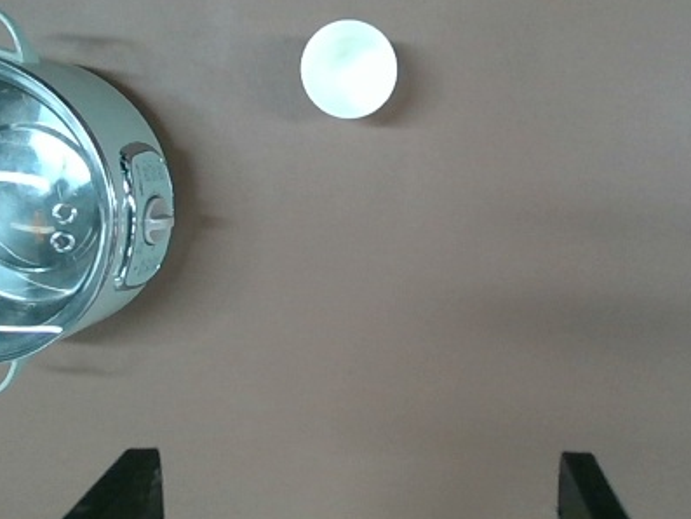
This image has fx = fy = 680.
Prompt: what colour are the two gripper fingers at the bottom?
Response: black

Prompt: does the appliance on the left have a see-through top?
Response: yes, it does

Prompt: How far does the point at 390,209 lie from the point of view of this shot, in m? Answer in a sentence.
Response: Seen from the camera, the point at 390,209 lies at a depth of 0.635m.

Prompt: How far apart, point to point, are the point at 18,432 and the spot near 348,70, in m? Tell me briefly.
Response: Straight-line distance, the point at 18,432 to the spot near 348,70: 0.496m.

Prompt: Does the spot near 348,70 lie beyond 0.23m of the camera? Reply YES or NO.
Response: YES

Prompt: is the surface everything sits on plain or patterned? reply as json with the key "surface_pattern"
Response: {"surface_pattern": "plain"}

